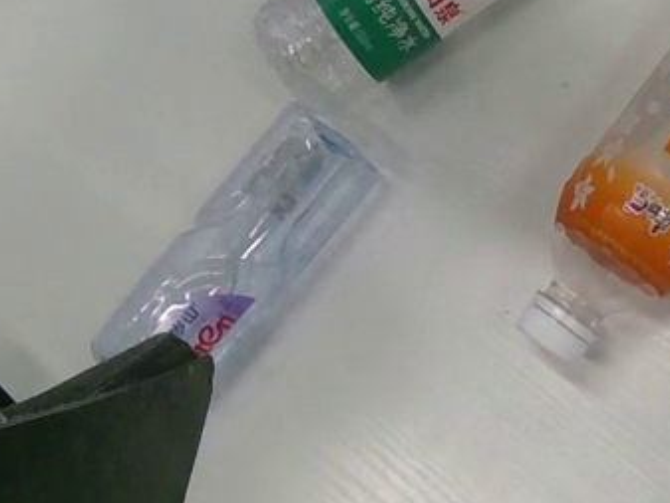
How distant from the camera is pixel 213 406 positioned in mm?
444

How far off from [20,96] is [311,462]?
0.300 m

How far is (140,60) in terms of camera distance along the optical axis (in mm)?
520

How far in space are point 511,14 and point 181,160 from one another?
0.646ft

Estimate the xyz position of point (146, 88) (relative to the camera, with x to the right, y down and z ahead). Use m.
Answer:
(-0.106, -0.094, 0.513)

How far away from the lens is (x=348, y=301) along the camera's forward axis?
42.5 cm

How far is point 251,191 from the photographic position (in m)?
0.405

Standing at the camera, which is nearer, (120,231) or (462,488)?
(462,488)

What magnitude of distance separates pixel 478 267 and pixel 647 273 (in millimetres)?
98

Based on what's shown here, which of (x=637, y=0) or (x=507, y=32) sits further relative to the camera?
(x=507, y=32)

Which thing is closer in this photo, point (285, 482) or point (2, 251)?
point (285, 482)

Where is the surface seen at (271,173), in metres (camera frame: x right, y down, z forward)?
(-0.027, -0.036, 0.402)

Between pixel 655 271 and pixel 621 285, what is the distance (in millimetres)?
55

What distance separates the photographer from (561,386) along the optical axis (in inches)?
14.54

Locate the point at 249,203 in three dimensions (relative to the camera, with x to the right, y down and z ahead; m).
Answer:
(-0.037, -0.022, 0.404)

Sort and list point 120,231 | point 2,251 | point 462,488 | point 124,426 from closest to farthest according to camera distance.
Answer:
point 124,426
point 462,488
point 120,231
point 2,251

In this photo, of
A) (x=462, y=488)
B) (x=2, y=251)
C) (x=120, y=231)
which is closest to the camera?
(x=462, y=488)

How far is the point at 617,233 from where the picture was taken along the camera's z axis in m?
0.313

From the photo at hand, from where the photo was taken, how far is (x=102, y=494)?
112 millimetres

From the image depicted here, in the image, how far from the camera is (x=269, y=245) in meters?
0.411

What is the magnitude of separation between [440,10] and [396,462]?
0.209 meters

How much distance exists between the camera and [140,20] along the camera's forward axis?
52.8cm

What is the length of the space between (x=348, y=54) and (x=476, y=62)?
0.067m
